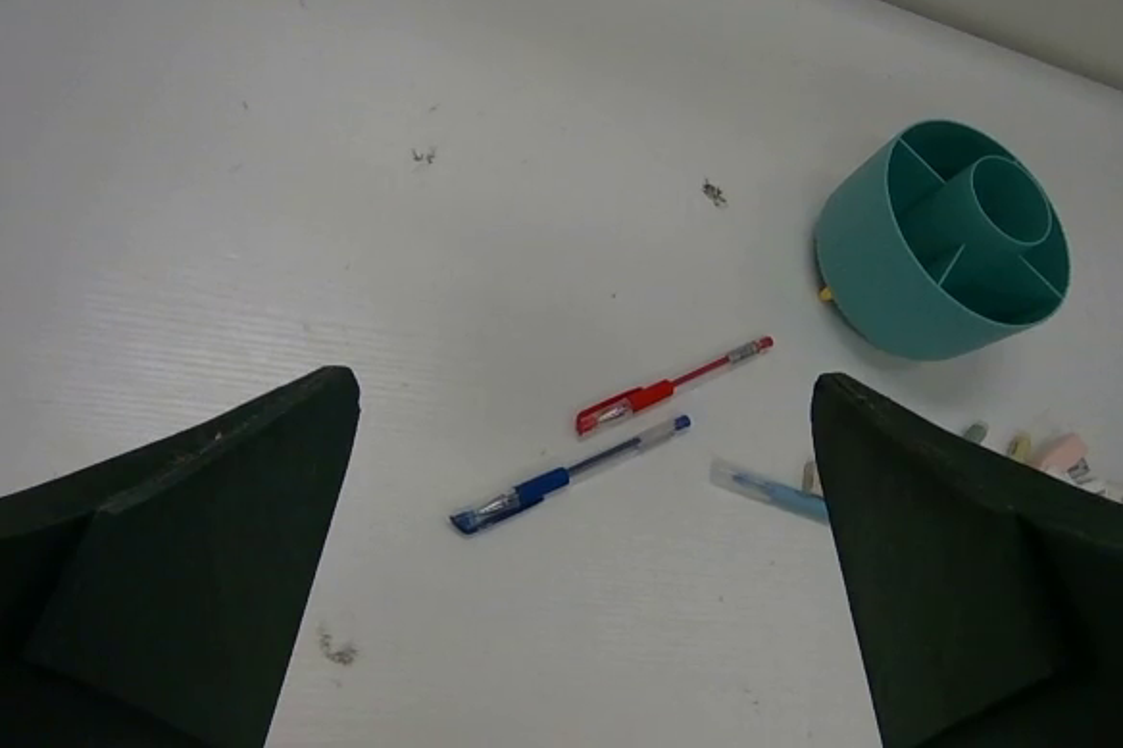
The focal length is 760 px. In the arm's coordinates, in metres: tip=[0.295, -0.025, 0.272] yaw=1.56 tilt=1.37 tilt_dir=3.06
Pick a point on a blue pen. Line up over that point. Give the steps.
Blue pen: pixel (570, 475)
Going straight down, the gripper lands at: (401, 557)
Offset right in the image ≈ 0.082 m
Offset up in the image ≈ 0.047 m
Image right, in the arm's axes = (cos(yaw), sin(yaw)) = (cos(1.56), sin(1.56)) = (0.011, 1.000)
Image up, in the arm's axes = (-sin(yaw), cos(yaw)) = (-1.000, 0.011)
Move = offset right · image right + offset up · image up = 0.082 · (0.011, 1.000) + 0.047 · (-1.000, 0.011) = (-0.046, 0.083) m
Goal = tip + move = (0.295, -0.025) + (-0.046, 0.083) = (0.249, 0.058) m
Length of the move = √((-0.046)² + 0.083²) = 0.095 m
Already lined up (within 0.02 m)? 0.095 ≥ 0.02, so no
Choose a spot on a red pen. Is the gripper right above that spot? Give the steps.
Red pen: pixel (664, 389)
Going straight down, the gripper lands at: (401, 557)
Offset right in the image ≈ 0.137 m
Offset up in the image ≈ 0.102 m
Image right, in the arm's axes = (cos(yaw), sin(yaw)) = (cos(1.56), sin(1.56)) = (0.011, 1.000)
Image up, in the arm's axes = (-sin(yaw), cos(yaw)) = (-1.000, 0.011)
Move = offset right · image right + offset up · image up = 0.137 · (0.011, 1.000) + 0.102 · (-1.000, 0.011) = (-0.100, 0.138) m
Goal = tip + move = (0.295, -0.025) + (-0.100, 0.138) = (0.195, 0.113) m
Length of the move = √((-0.100)² + 0.138²) = 0.170 m
Lined up (within 0.02 m)? 0.170 ≥ 0.02, so no
